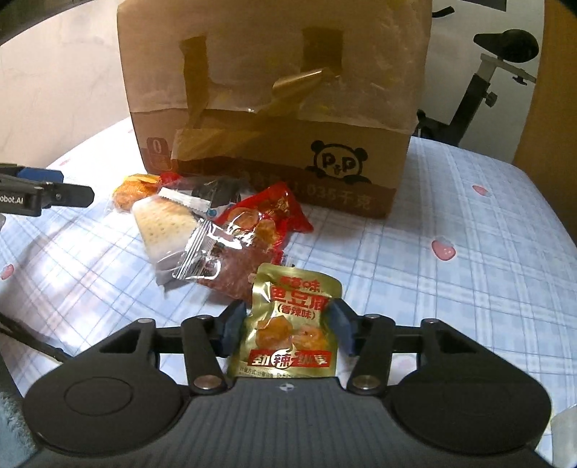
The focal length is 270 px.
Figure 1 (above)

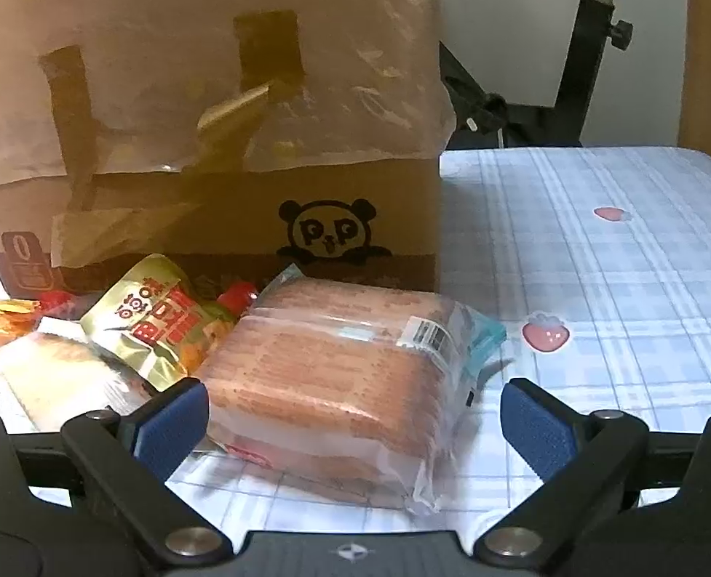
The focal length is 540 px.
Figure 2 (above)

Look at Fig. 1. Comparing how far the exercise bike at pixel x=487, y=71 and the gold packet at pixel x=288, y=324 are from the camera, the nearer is the gold packet.
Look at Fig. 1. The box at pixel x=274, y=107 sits 17.8 cm from the camera.
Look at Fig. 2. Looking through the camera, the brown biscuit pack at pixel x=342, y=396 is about 16.8 cm away.
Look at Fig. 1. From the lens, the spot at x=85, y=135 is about 77.8 cm away.
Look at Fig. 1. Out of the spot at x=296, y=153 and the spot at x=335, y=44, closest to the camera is the spot at x=335, y=44.
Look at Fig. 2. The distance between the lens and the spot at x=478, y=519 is 16.6 cm.
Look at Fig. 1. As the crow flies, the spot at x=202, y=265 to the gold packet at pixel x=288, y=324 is 7.3 cm.
